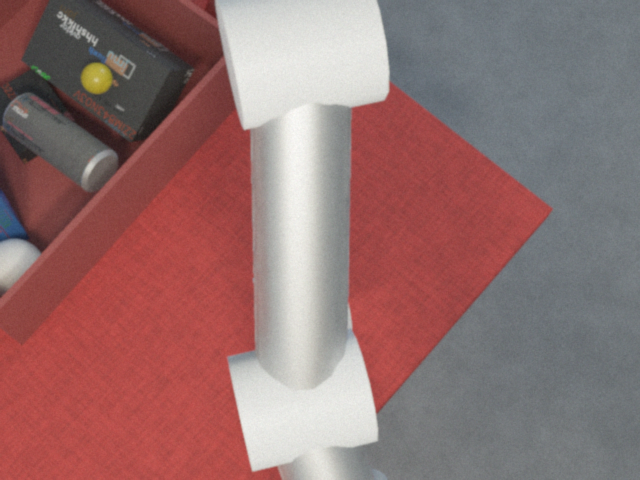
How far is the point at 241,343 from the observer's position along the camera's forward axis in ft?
3.849

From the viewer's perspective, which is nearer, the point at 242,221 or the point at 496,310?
the point at 242,221

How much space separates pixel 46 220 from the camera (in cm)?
121.3

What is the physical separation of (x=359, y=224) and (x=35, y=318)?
37.7 centimetres

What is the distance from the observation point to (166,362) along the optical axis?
1164 mm

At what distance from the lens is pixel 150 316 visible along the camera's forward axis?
118.1 cm

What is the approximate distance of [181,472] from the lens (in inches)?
44.27

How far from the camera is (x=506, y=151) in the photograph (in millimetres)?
1992

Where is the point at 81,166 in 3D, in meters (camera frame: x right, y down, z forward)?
(-0.255, -0.079, 1.131)

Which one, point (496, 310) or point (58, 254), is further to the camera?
point (496, 310)

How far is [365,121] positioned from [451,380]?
71.5 cm

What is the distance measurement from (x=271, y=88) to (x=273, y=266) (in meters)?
0.110

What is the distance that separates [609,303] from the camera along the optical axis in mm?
1897

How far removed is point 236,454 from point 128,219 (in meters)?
0.291

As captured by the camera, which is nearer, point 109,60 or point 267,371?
point 267,371

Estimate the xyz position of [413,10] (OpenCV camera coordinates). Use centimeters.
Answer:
(18.5, -45.4, 209.1)

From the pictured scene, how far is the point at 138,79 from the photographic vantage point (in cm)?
117.8
